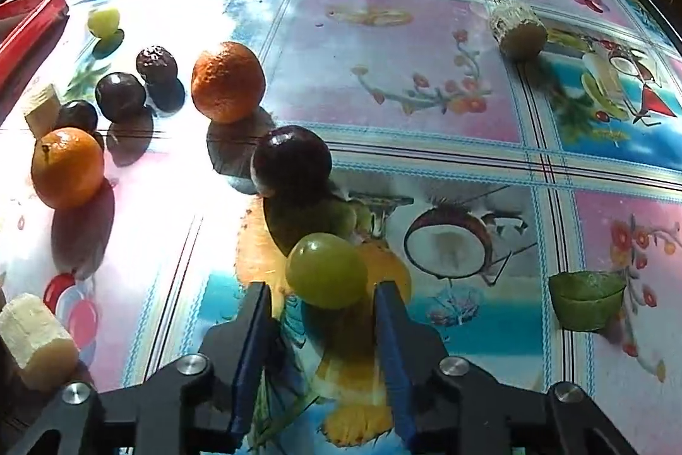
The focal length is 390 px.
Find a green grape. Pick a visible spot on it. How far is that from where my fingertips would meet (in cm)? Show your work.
Where the fingertips would meet: pixel (322, 303), depth ≈ 12.9 cm
Green grape: pixel (326, 271), depth ≈ 11.1 cm
Ahead = object depth − fingertip depth = 11.1 − 12.9 = -1.8 cm
Right of the fingertips ≈ 0.1 cm
Down from the fingertips ≈ -1.5 cm
Total distance = √(ahead² + right² + down²) = √((-1.8)² + 0.1² + (-1.5)²) = 2.3 cm
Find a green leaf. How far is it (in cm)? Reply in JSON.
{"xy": [586, 299], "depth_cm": 11.6}
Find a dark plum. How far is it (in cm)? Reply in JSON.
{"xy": [292, 162], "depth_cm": 13.8}
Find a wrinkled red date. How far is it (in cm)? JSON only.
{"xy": [157, 64], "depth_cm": 18.2}
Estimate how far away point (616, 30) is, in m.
0.216
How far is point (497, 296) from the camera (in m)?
0.123
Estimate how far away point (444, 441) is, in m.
0.062
